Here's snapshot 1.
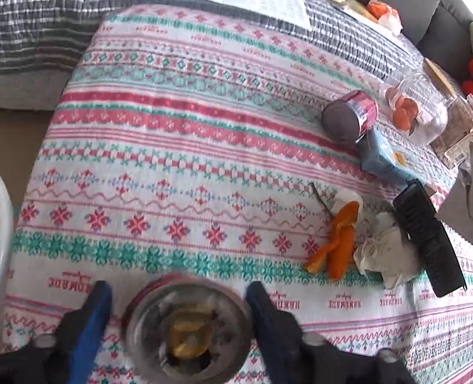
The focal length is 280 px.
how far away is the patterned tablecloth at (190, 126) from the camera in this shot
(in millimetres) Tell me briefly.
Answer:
It's 240 millimeters away.
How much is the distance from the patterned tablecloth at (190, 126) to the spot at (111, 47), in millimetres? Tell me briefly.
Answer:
I get 150 millimeters.
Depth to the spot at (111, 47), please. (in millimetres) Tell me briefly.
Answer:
I'd estimate 266 millimeters.
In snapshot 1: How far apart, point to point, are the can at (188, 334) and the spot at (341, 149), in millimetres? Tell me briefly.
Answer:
Just about 279 millimeters.
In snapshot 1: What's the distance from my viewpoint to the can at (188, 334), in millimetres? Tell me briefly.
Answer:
92 millimeters.
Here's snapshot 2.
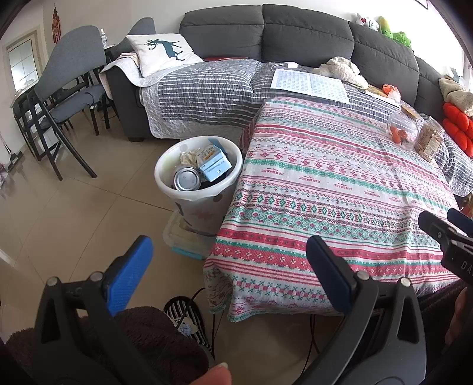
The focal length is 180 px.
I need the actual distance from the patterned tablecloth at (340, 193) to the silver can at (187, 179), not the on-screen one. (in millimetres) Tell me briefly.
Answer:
283 millimeters
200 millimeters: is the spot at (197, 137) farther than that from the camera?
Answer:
Yep
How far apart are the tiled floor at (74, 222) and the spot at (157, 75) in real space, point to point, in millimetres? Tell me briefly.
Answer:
Roughly 804 millimeters in a straight line.
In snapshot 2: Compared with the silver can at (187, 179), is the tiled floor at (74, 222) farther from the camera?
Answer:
Yep
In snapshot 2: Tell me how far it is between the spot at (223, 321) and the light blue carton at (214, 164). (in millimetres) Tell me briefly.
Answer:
About 433 millimeters, straight-line.
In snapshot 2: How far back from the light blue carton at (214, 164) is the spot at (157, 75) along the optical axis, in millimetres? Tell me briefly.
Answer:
Estimated 381 millimeters.
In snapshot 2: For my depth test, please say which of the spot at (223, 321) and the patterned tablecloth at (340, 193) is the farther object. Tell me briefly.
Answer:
The spot at (223, 321) is the farther one.
